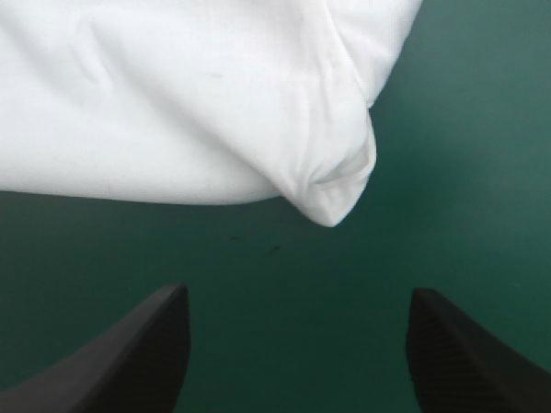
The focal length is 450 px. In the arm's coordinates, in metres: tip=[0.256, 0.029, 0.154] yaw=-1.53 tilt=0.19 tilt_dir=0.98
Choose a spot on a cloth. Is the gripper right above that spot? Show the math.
Cloth: at (177, 101)
Where the gripper would land: (324, 228)
Error right in the image ~ -0.060 m
Error up in the image ~ 0.053 m
Image right, in the arm's axes = (cos(yaw), sin(yaw)) = (cos(-1.53), sin(-1.53)) = (0.041, -0.999)
Image up, in the arm's axes = (-sin(yaw), cos(yaw)) = (0.999, 0.041)
Move = error right * image right + error up * image up = -0.060 * (0.041, -0.999) + 0.053 * (0.999, 0.041) = (0.050, 0.062) m
Target = tip + move = (0.256, 0.029) + (0.050, 0.062) = (0.306, 0.091) m
Length of the move = sqrt(0.050**2 + 0.062**2) = 0.080 m
Lined up (within 0.02 m)? 0.080 >= 0.02, so no
